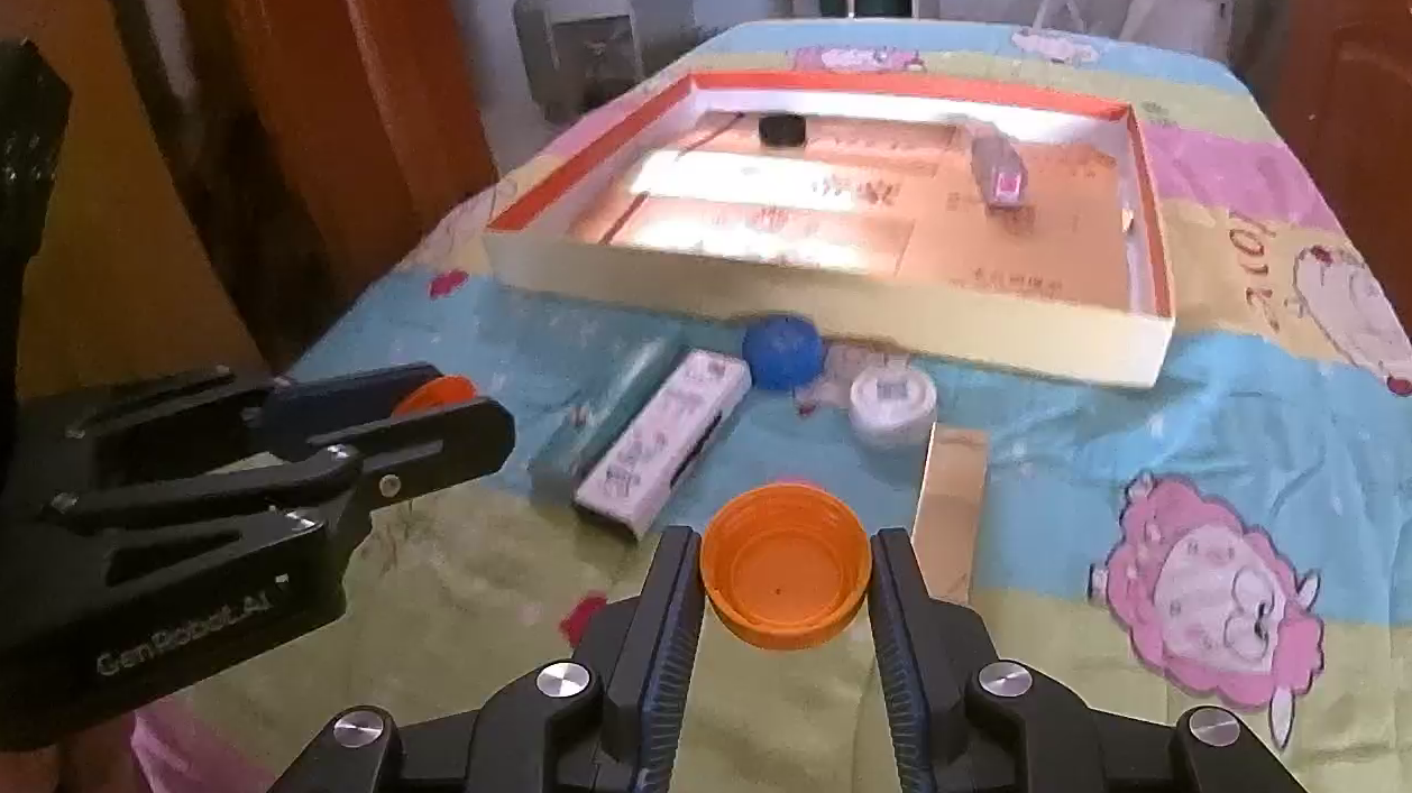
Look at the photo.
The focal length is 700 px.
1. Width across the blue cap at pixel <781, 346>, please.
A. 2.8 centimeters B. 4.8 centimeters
A
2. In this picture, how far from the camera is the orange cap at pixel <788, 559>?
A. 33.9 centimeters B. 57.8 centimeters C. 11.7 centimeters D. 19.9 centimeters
C
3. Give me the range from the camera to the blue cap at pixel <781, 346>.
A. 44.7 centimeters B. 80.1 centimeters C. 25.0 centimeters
C
